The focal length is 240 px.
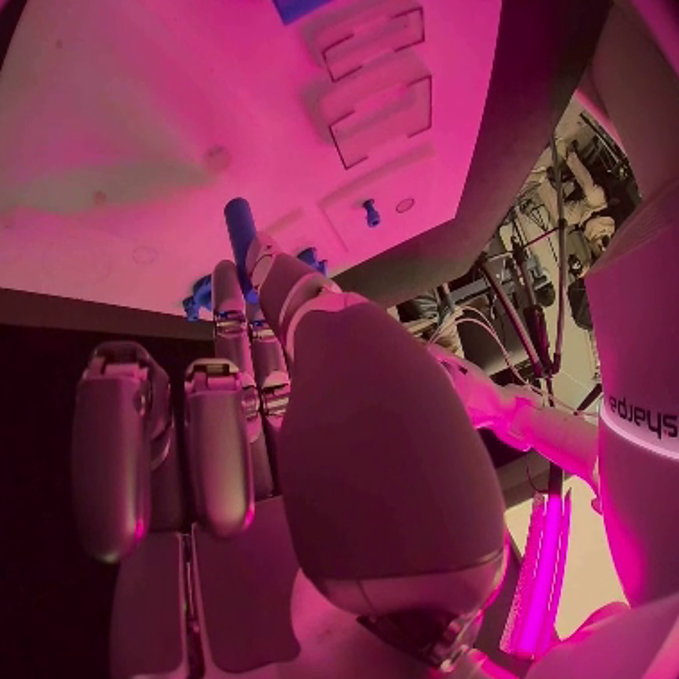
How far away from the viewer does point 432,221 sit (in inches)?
12.43

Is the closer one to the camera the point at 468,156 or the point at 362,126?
the point at 362,126

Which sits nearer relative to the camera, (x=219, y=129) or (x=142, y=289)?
(x=219, y=129)

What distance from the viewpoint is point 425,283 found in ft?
2.04

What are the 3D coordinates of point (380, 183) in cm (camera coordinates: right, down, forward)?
(4.0, -11.5, 20.6)

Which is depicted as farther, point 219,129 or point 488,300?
point 488,300

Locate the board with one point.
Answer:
(124, 119)

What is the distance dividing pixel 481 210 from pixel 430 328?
4.272ft

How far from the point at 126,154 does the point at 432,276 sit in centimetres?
61.2

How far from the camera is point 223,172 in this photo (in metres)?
0.14

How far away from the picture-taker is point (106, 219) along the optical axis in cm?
11.2

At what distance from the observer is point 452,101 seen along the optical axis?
14.4 centimetres

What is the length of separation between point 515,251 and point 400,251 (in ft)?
1.86

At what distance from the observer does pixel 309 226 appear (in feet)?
0.76

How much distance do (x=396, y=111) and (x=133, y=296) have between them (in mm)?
280

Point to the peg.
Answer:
[240, 226]

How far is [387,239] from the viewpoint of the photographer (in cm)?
31.7

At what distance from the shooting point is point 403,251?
388mm

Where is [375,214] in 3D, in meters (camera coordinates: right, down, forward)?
(0.035, -0.095, 0.219)
